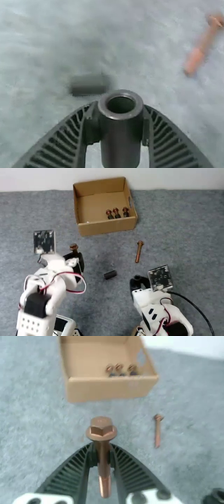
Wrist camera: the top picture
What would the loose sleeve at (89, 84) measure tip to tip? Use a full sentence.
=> Measured along its longest side, the loose sleeve at (89, 84) is about 4.1 centimetres.
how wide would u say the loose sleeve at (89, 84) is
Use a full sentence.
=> Measured across, the loose sleeve at (89, 84) comes to 1.9 centimetres.
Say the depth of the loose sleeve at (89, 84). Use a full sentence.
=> From the lens, the loose sleeve at (89, 84) is about 24.7 centimetres away.
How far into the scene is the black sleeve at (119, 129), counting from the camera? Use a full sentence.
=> Relative to the camera, the black sleeve at (119, 129) sits at a depth of 11.5 centimetres.
